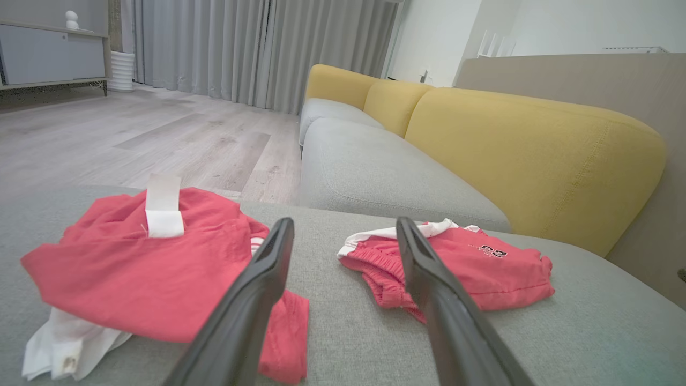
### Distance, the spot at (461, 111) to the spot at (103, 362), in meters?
It comes to 1.286 m.

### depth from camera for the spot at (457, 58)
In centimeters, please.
The depth is 174.1 cm.

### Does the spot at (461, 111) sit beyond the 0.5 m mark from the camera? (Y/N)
Y.

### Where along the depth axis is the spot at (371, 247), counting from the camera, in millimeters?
Close to 277 mm.

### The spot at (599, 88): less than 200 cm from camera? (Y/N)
Y.

